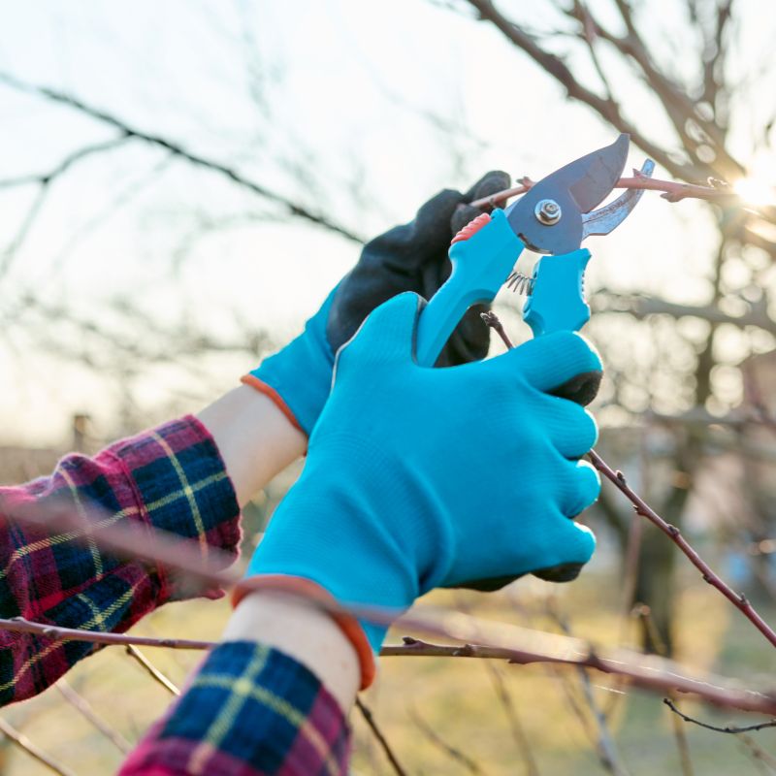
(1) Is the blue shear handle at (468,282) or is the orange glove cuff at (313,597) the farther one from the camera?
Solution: The blue shear handle.
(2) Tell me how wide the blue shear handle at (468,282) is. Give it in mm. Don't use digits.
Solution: Twenty-six millimetres.
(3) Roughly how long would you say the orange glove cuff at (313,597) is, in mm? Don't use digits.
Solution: Seventy-one millimetres.
